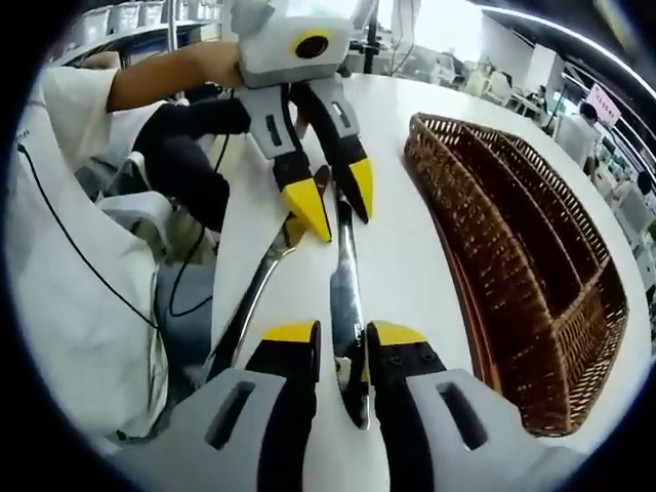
proximity winner the white table at column 399, row 236 vs the knife at column 346, row 308: The knife.
the surface at column 468, row 295-to-surface at column 449, row 160 depth gap: 29 mm.
the surface at column 413, row 338 z distance from camera: 86 mm.
measured distance the surface at column 413, row 338 to the knife at column 346, row 308: 54 mm.
camera range gap the surface at column 444, row 256 over the surface at column 276, row 103: 24 mm.
the surface at column 383, row 274 z-depth: 150 mm.
the surface at column 311, row 185 range from camera: 151 mm.
